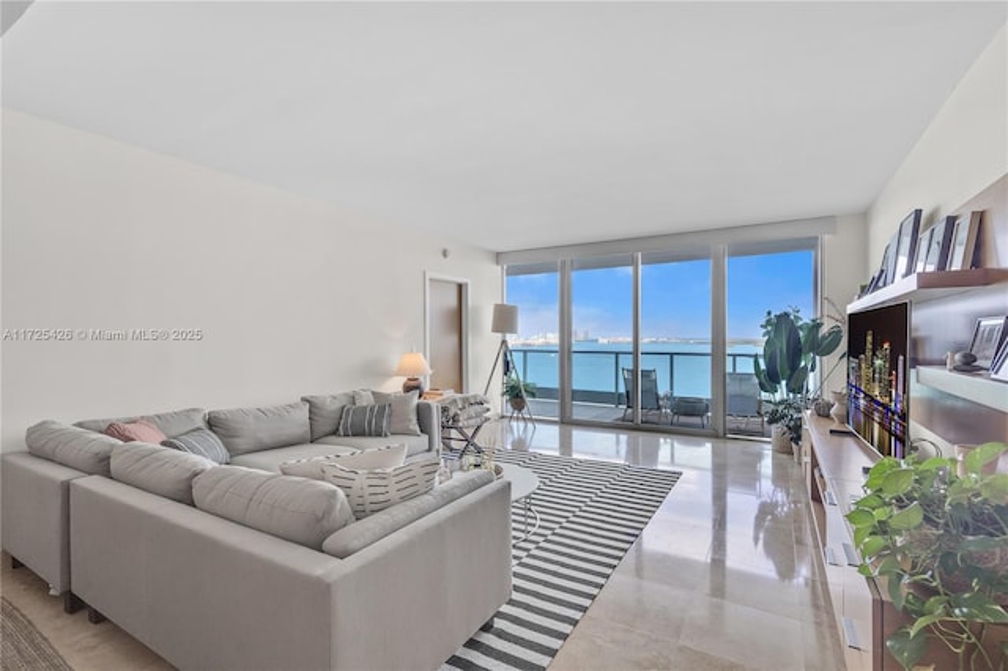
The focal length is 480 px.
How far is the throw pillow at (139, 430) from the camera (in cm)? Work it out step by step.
Edge pixels: (103, 431), (166, 435)
Real size ≈ 35.1 cm
Apparent size = √((166 - 103)² + (435 - 431)²) = 63 px
Distance from the camera = focal length · real size / apparent size = 480 · 35.1 / 63 = 267.4 cm
